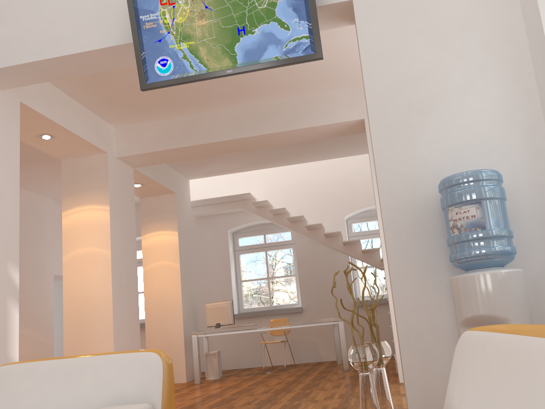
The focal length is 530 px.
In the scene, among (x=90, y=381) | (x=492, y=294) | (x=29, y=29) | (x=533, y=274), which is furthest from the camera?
(x=29, y=29)

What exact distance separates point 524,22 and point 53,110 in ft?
14.6

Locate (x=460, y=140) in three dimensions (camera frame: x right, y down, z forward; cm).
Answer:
(126, -43, 357)

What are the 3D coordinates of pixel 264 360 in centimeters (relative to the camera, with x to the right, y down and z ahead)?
(-14, 289, 984)

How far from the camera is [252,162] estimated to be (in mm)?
8864

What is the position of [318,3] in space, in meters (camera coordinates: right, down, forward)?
(0.34, -1.49, 3.98)

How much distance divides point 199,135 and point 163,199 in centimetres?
244

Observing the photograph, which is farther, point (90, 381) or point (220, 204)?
point (220, 204)

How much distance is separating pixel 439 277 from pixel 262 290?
904cm

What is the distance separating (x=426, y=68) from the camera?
12.2 feet

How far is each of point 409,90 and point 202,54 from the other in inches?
60.0

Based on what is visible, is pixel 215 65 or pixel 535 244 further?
pixel 215 65

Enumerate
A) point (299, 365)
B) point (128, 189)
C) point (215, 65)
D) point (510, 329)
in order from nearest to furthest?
1. point (510, 329)
2. point (215, 65)
3. point (128, 189)
4. point (299, 365)

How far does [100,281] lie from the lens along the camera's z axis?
6.32 metres

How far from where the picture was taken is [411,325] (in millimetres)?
3390

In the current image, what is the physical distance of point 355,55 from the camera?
5.60m

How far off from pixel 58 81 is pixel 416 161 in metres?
3.87

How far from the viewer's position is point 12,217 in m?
4.73

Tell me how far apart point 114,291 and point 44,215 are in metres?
4.08

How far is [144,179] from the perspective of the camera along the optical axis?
7.90 meters

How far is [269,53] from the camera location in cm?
389

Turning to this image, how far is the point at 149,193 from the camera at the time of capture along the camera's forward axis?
28.4 feet

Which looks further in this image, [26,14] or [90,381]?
[26,14]
